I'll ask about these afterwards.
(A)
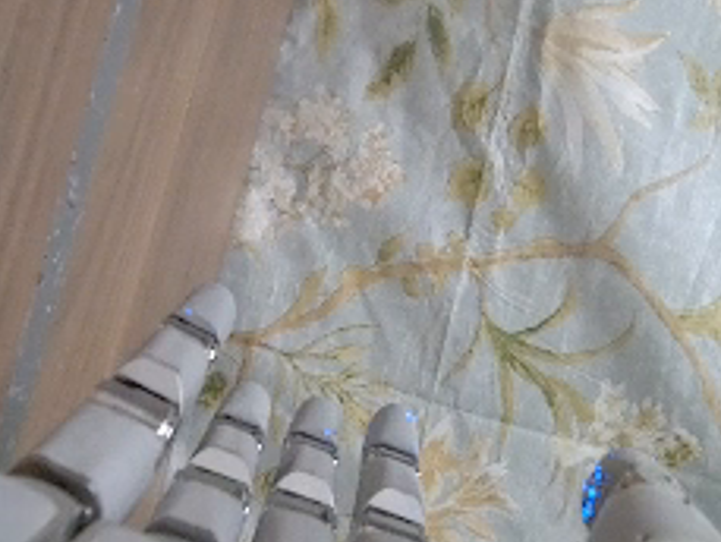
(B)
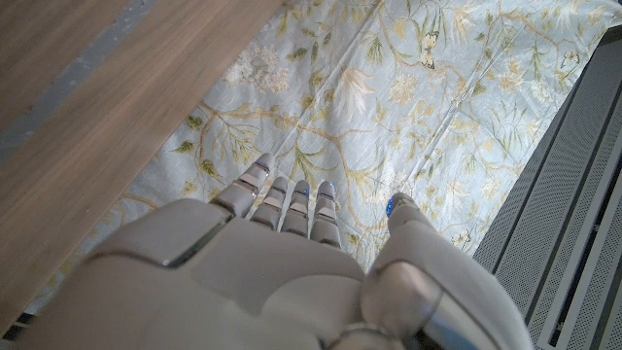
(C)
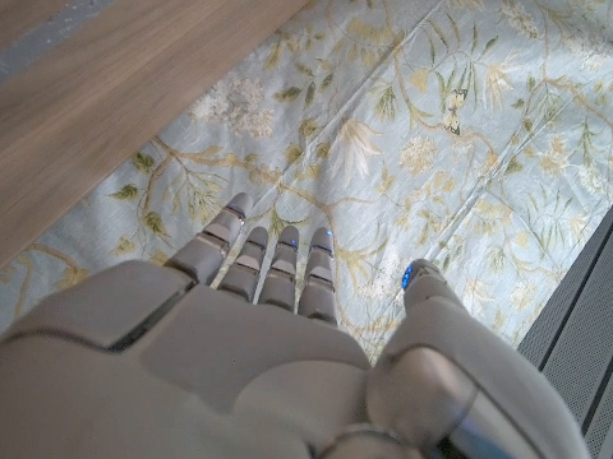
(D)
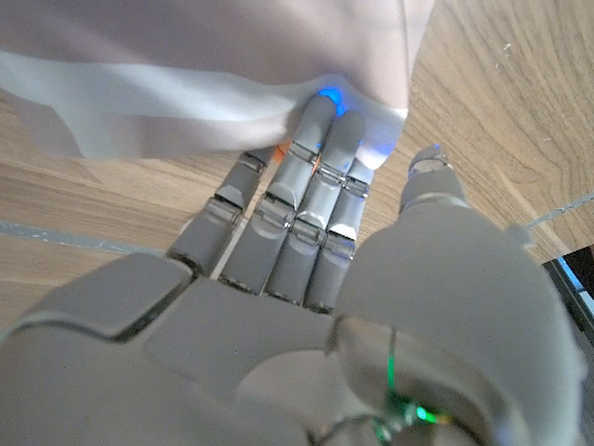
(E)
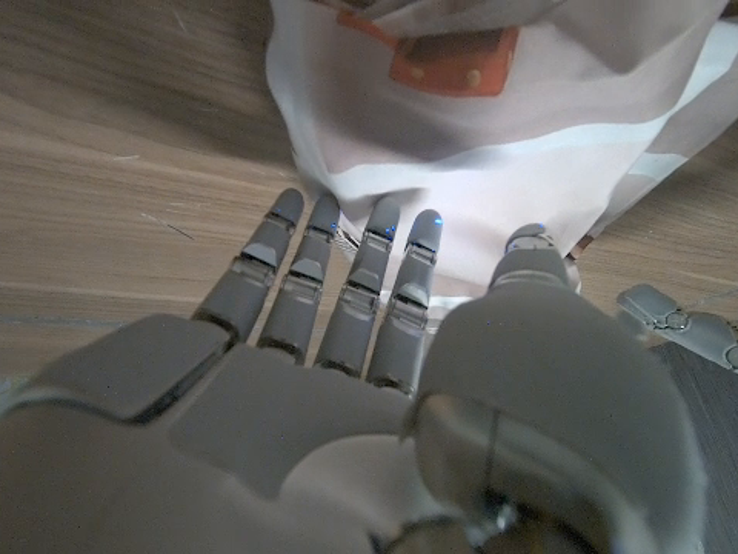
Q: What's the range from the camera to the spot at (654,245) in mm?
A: The spot at (654,245) has a depth from the camera of 328 mm.
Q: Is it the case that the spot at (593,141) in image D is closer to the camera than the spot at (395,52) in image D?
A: No.
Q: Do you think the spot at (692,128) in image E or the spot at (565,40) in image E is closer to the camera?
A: Looking at the spot at (692,128) in image E and the spot at (565,40) in image E, the camera sits closer to the spot at (565,40) in image E.
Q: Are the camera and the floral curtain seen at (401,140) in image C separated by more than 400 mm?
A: Yes.
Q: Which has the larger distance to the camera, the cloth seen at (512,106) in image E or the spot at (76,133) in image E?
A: Of the cloth seen at (512,106) in image E and the spot at (76,133) in image E, the one with the larger depth is the spot at (76,133) in image E.
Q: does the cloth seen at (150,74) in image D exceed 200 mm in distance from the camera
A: No.
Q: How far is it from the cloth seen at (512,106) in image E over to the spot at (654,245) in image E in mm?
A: Measured point to point, the cloth seen at (512,106) in image E and the spot at (654,245) in image E are 297 mm apart.
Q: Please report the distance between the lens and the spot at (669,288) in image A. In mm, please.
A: The photo places the spot at (669,288) in image A at a depth of 509 mm.
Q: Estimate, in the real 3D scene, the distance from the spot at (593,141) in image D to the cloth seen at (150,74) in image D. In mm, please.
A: The spot at (593,141) in image D and the cloth seen at (150,74) in image D are 346 mm apart.
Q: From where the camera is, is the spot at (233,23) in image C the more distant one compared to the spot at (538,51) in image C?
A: No.
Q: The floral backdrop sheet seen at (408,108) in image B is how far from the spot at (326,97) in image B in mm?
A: Taking depth into account, the spot at (326,97) in image B and the floral backdrop sheet seen at (408,108) in image B are 232 mm apart.
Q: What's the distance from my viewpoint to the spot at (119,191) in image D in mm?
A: The z-distance from the camera to the spot at (119,191) in image D is 199 mm.
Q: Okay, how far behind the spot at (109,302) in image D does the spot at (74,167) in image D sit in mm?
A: The depth of the spot at (74,167) in image D minus the depth of the spot at (109,302) in image D comes out to 115 mm.
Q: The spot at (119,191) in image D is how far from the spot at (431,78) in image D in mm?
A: distance from the spot at (431,78) in image D to the spot at (119,191) in image D is roughly 218 mm
